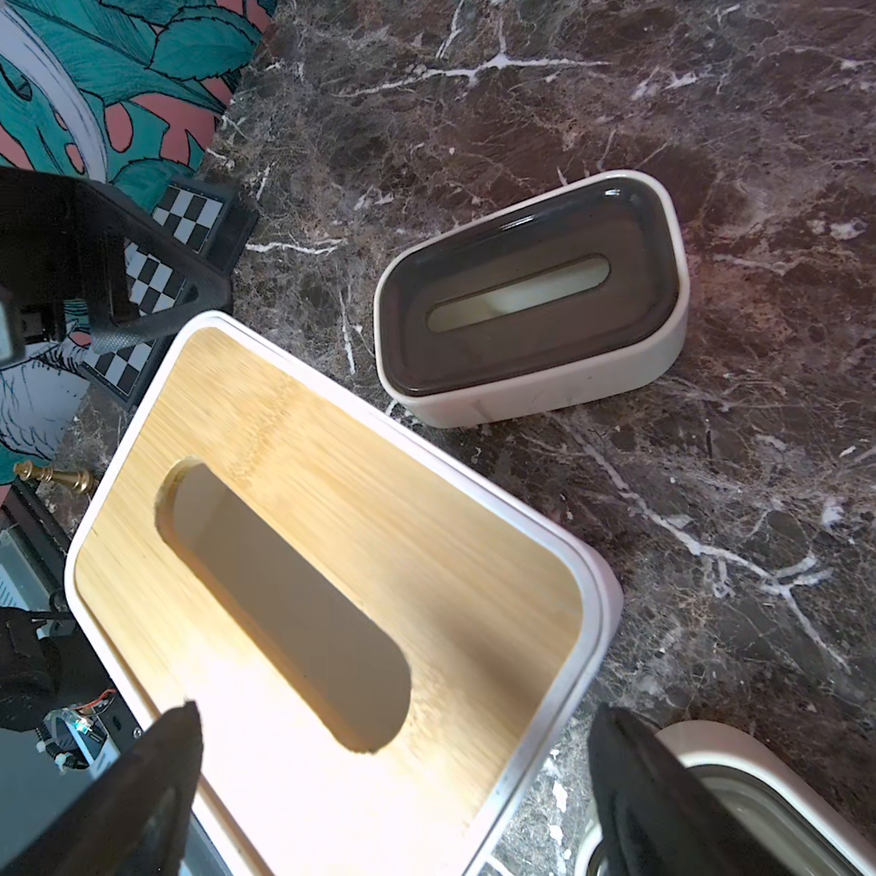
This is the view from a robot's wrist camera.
Say whether the arm needs to shift left or right to align with the grey lid at (x=603, y=220).
For the grey lid at (x=603, y=220), it's right.
find the forward offset of the grey lid at (x=603, y=220) from the fingertips along the tool axis
Around 274 millimetres to go.
Gripper-frame vertical error to the grey lid at (x=603, y=220)?
Approximately 71 millimetres up.
